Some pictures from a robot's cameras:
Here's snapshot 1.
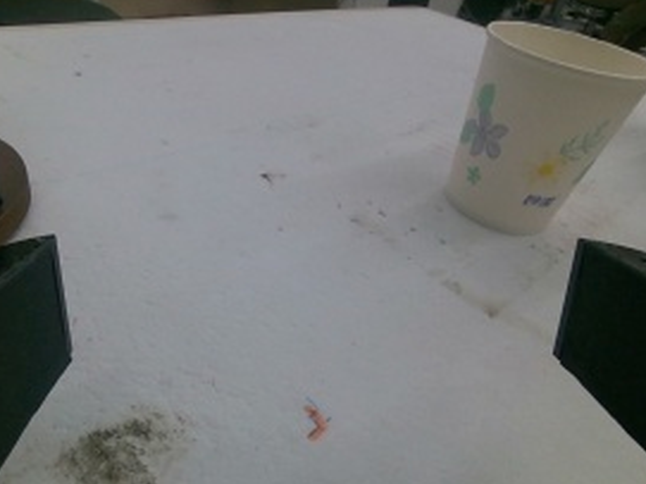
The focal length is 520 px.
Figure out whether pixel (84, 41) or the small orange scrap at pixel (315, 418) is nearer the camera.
the small orange scrap at pixel (315, 418)
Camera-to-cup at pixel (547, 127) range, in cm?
22.1 cm
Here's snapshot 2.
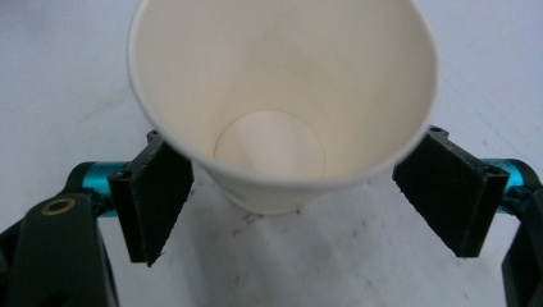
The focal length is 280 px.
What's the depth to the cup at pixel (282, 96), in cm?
12.2 cm
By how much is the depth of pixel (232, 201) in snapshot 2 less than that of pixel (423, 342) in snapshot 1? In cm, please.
5.4 cm
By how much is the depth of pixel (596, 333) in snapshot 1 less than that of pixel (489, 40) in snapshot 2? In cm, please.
8.4 cm
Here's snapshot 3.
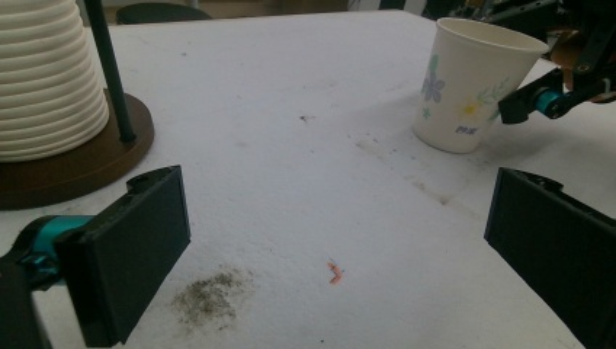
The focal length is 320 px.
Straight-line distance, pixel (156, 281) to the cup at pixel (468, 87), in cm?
21.1 cm
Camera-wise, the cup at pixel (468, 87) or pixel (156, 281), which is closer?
pixel (156, 281)
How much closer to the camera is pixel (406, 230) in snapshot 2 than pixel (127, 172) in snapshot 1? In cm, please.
10.1 cm
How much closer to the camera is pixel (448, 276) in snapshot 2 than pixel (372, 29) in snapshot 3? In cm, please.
37.9 cm
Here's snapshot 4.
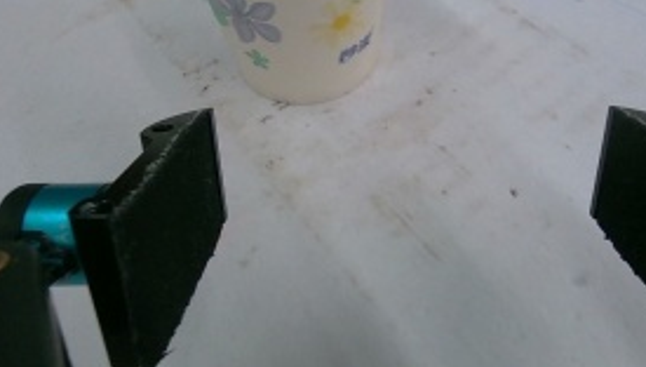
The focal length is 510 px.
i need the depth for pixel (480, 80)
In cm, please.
17.8 cm
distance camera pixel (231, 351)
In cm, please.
13.6 cm
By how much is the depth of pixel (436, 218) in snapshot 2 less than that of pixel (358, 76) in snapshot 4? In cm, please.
8.9 cm
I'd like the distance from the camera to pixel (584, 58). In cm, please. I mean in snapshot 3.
20.5 cm
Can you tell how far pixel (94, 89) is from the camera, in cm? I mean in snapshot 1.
29.2 cm
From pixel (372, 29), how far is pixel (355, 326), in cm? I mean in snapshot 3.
47.9 cm
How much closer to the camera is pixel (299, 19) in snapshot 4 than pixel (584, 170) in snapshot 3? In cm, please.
10.6 cm
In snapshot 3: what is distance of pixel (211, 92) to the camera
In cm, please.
25.5 cm
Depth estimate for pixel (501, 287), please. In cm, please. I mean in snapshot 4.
13.7 cm
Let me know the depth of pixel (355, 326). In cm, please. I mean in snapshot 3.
12.4 cm
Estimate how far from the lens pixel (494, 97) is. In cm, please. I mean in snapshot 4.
17.3 cm
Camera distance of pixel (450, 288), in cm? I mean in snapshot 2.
11.7 cm
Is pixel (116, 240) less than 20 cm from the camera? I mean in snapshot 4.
yes
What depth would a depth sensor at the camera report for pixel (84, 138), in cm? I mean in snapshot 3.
16.5 cm
